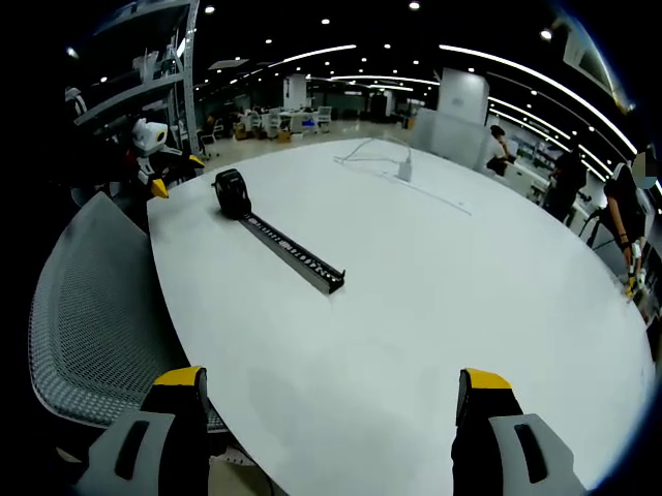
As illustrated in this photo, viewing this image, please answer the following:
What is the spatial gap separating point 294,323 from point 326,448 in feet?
0.41

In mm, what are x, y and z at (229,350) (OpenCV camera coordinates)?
(-101, 86, 182)

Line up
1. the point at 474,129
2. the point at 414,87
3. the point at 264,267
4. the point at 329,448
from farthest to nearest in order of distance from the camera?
the point at 414,87 > the point at 474,129 > the point at 264,267 > the point at 329,448

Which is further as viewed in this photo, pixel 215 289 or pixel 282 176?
pixel 282 176

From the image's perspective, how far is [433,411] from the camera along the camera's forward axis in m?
0.14

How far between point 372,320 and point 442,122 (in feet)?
4.03

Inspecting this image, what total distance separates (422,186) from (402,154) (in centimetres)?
32.8

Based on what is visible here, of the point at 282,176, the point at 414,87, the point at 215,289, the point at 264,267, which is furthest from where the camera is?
the point at 414,87

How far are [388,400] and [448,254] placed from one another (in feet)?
0.78

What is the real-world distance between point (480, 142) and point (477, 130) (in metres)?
0.07

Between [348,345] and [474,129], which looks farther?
[474,129]

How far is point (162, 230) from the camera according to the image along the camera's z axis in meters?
0.33

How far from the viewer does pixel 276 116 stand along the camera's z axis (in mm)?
3551

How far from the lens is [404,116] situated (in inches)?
178.87

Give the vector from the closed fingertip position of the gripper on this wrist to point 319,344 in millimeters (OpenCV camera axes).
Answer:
(-18, 17, 71)

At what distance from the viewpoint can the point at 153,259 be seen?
11.87 inches

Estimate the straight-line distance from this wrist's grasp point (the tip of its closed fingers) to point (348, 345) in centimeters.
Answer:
7.4

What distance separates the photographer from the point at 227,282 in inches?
9.69

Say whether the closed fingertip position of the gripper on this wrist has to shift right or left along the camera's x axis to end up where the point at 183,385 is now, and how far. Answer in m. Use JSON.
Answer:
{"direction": "left", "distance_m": 0.075}

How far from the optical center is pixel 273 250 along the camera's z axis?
0.961 ft

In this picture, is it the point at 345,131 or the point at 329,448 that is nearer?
the point at 329,448

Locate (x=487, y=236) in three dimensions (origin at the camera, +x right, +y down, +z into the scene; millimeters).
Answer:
(310, -52, 362)

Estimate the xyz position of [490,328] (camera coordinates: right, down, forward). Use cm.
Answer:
(19.1, 8.1, 20.9)

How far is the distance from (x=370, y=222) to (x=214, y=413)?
13.37 inches

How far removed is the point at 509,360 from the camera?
174 millimetres

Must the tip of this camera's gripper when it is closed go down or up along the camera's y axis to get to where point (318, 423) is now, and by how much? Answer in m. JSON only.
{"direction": "down", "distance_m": 0.067}

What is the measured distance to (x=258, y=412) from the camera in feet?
0.46
